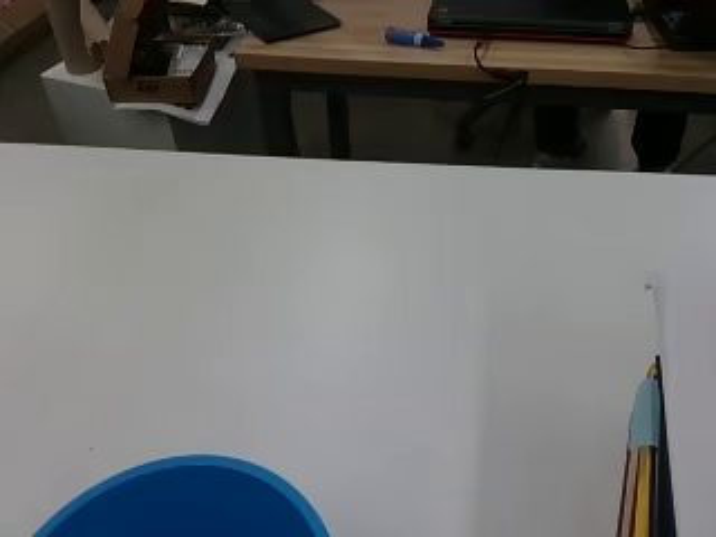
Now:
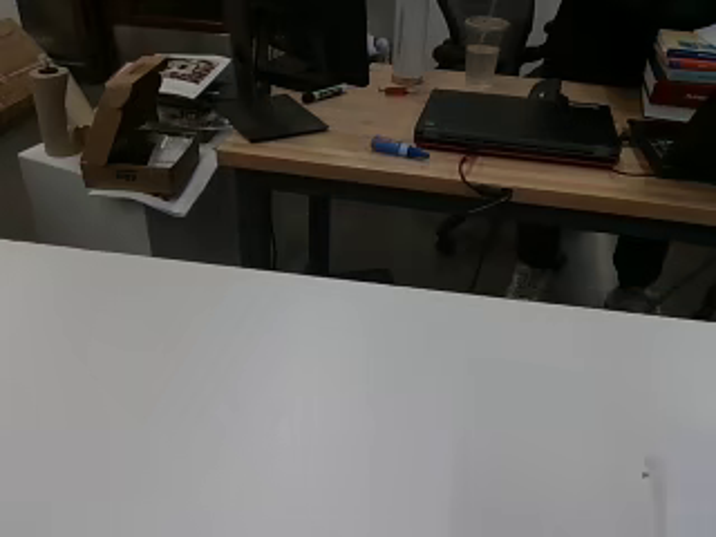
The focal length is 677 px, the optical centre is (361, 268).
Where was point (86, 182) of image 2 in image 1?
[110, 97]
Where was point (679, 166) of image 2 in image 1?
[692, 37]
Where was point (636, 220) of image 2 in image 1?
[650, 93]
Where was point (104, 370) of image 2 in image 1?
[163, 249]
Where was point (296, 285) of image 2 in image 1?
[325, 168]
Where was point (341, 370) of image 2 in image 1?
[372, 238]
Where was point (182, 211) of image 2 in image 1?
[205, 119]
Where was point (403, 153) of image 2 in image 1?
[418, 43]
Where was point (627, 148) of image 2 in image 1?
[640, 23]
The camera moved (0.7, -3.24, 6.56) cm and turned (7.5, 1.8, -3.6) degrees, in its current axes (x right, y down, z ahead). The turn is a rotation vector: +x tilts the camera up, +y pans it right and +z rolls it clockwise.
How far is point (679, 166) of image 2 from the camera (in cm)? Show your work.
Same point in image 1: (692, 37)
Lens distortion: small
With the camera's turn undone = (692, 37) rotated by (-7.5, -1.8, 3.6) degrees = (666, 154)
Shift in x = 666 - 679 = -13 px
Pixels from centre = 666 - 361 = 305 px
Depth = (focal length * move right - pixels from centre * move ahead) / shift = (677 * 0.7 - 305 * 6.56) / (-13) = (473.9 - 2000.8) / (-13) = -1526.9 / (-13) = 117.5 cm
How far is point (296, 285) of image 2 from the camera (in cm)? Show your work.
Same point in image 1: (325, 168)
Lens distortion: small
With the camera's turn undone = (325, 168) rotated by (-7.5, -1.8, 3.6) degrees = (308, 254)
Shift in y = 254 - 285 = -31 px
Pixels from centre = 254 - 268 = -14 px
Depth = (focal length * move down - pixels from centre * move ahead) / shift = (677 * (-3.24) - (-14) * 6.56) / (-31) = (-2193.48 - (-91.84)) / (-31) = -2101.64 / (-31) = 67.8 cm
